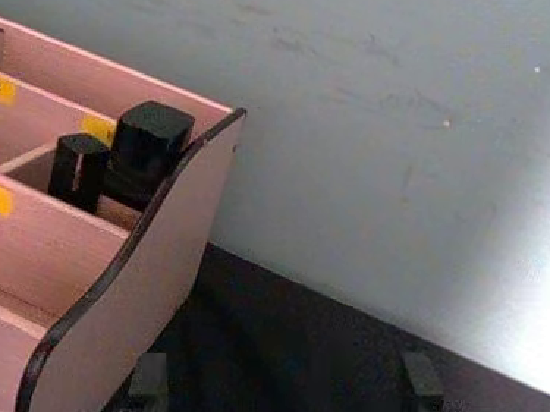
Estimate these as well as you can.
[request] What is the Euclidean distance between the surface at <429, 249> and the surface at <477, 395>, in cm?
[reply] 10.5
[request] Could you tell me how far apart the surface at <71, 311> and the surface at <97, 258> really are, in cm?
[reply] 4.7
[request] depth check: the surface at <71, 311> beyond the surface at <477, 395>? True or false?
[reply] False.
